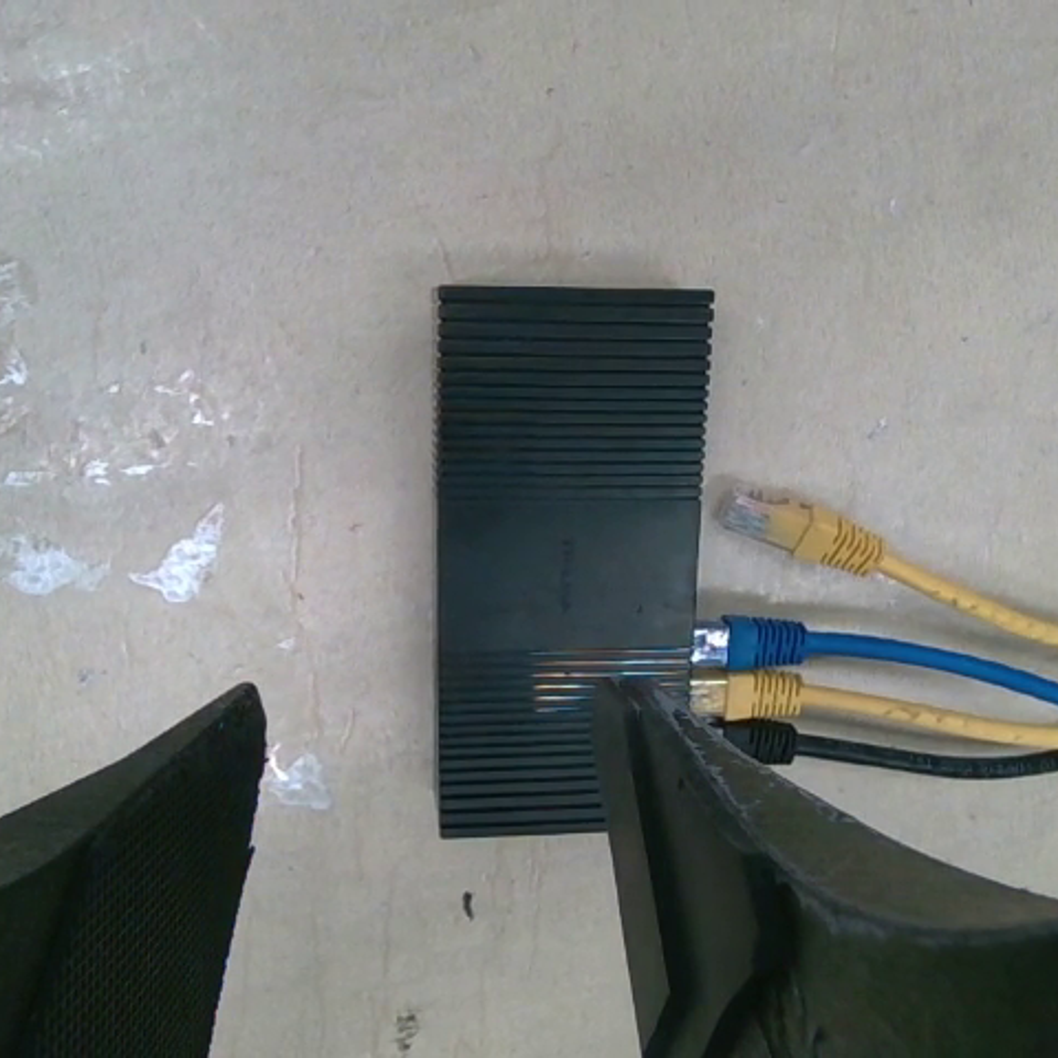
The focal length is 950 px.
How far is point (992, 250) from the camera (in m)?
0.253
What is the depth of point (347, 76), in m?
0.230
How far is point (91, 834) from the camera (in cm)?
8.5
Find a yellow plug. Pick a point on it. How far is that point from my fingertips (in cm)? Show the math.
Where the fingertips would meet: at (446, 693), depth ≈ 14.8 cm
Yellow plug: at (810, 530), depth ≈ 25.7 cm
Forward = object depth − fingertip depth = 25.7 − 14.8 = 10.9 cm
Right of the fingertips ≈ 9.3 cm
Down from the fingertips ≈ -2.6 cm
Straight-line distance = √(forward² + right² + down²) = √(10.9² + 9.3² + (-2.6)²) = 14.6 cm
